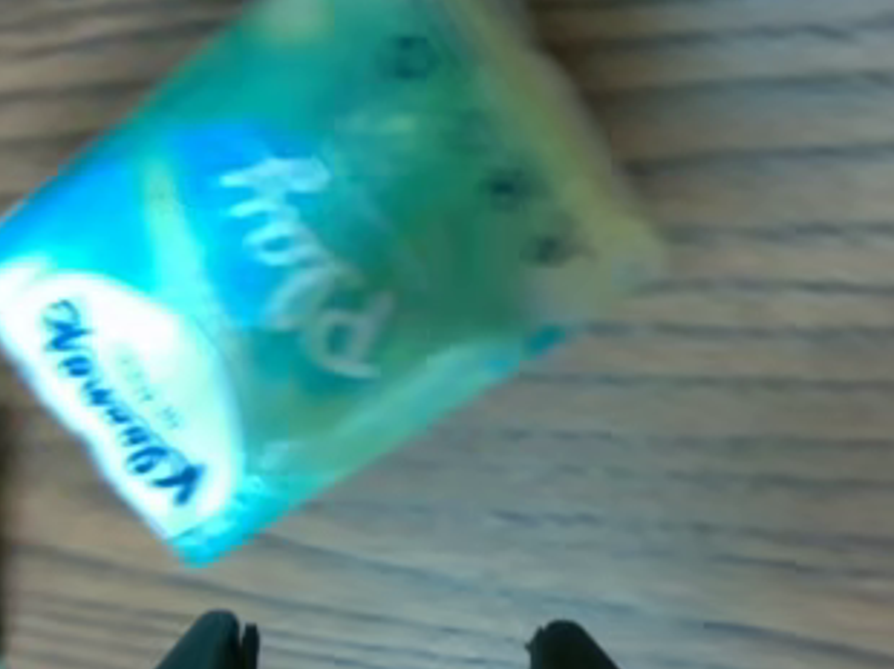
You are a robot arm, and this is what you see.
(1) What width must the gripper clear to close on the teal packet located at <347, 226>? Answer in a sentence.
Solution: To grasp the teal packet located at <347, 226>, the gripper must open about 0.049 meters.
(2) What length does the teal packet located at <347, 226> have? Answer in a sentence.
Solution: From one end to the other, the teal packet located at <347, 226> is roughly 0.073 meters.
